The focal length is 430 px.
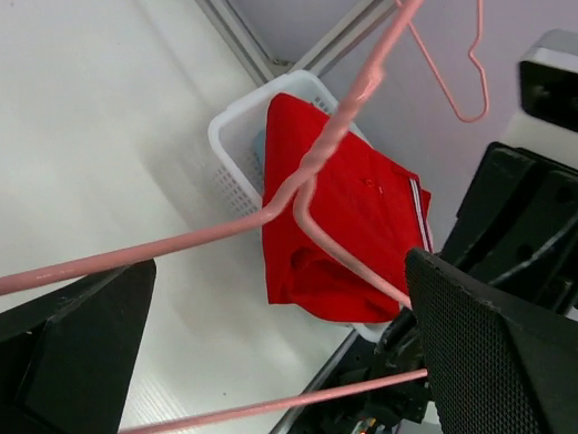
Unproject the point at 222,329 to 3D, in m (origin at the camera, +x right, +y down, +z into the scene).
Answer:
(-0.082, 0.138, 0.535)

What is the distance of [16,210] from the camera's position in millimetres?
437

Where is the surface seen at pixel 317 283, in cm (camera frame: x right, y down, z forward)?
(3.2, 7.4, 48.8)

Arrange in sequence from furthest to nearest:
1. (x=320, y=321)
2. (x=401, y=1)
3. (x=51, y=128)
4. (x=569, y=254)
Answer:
(x=320, y=321), (x=401, y=1), (x=51, y=128), (x=569, y=254)

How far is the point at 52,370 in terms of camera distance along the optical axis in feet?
0.279

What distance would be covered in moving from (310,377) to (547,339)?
0.550m

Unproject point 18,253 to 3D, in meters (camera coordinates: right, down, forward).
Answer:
(-0.273, 0.037, 0.425)

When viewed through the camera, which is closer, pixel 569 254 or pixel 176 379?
pixel 569 254

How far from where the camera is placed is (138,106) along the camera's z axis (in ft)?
1.897

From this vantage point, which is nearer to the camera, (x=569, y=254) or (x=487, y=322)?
(x=487, y=322)

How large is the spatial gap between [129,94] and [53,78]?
94 mm

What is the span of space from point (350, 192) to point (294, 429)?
298mm

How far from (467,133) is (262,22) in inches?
15.79

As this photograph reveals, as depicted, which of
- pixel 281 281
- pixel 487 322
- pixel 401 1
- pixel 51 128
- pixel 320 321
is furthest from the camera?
pixel 320 321

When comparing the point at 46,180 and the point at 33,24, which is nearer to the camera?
the point at 46,180

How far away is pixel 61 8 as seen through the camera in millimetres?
558

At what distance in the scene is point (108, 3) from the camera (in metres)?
0.610

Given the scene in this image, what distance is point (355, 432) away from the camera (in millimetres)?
595

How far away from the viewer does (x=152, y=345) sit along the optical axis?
1.558 ft

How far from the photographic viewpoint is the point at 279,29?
746 mm

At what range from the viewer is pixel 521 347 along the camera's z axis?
3.07 inches

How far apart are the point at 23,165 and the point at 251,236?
0.966 feet
